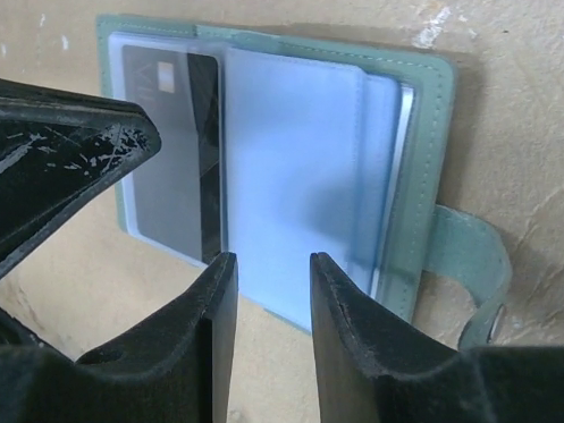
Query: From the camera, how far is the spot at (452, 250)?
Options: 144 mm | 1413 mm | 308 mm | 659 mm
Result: 144 mm
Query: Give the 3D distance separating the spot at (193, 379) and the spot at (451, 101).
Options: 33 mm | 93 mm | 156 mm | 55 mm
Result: 93 mm
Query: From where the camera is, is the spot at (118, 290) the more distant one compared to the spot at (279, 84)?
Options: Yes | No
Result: Yes
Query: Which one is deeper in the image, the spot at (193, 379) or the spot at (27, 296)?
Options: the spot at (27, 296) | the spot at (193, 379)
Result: the spot at (27, 296)
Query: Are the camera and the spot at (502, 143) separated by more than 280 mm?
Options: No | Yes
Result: No
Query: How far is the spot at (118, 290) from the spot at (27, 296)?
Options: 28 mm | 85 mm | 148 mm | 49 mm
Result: 148 mm
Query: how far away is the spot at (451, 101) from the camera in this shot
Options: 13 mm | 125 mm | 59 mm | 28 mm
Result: 125 mm
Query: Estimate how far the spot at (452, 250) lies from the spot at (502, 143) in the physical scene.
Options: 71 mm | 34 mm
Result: 34 mm
